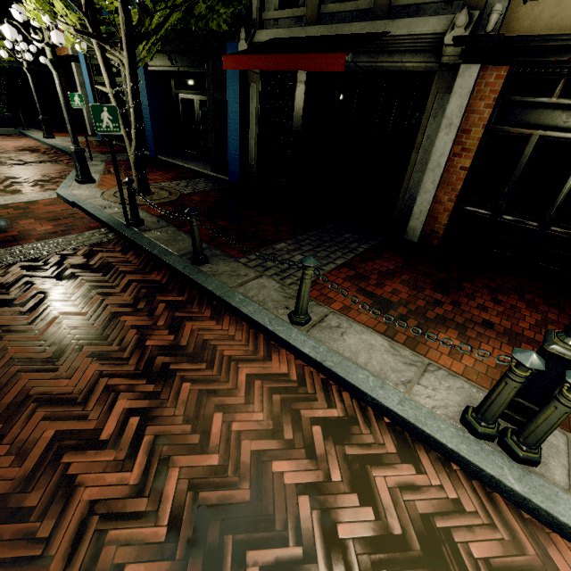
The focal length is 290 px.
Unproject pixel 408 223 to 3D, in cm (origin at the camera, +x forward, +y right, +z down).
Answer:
(644, 277, -140)

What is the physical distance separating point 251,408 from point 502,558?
1983 mm

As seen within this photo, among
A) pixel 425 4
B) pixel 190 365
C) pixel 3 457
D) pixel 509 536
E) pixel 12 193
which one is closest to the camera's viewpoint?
pixel 509 536

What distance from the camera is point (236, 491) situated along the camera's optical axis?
79.9 inches

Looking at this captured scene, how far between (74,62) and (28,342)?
1742 centimetres

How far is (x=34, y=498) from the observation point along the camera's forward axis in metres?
1.89

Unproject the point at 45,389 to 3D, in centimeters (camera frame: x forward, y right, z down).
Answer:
(257, -216, 93)

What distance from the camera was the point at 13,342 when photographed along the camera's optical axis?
118 inches

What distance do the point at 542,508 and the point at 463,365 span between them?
1.34 m

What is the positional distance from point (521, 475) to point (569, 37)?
18.2ft

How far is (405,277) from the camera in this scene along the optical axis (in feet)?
15.6

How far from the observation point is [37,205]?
6305 mm

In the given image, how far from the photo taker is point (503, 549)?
189 cm

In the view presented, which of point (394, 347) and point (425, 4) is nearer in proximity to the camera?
point (394, 347)

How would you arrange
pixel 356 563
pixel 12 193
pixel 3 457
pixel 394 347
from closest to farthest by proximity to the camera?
pixel 356 563
pixel 3 457
pixel 394 347
pixel 12 193

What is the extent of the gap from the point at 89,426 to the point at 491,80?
712 centimetres

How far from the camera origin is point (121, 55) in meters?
5.56

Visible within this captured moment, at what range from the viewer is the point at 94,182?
302 inches

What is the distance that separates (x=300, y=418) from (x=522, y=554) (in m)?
1.68

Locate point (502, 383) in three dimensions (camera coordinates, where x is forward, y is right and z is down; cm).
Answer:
(219, 166, 75)

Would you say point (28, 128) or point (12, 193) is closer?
point (12, 193)

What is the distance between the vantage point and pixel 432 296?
4312 millimetres
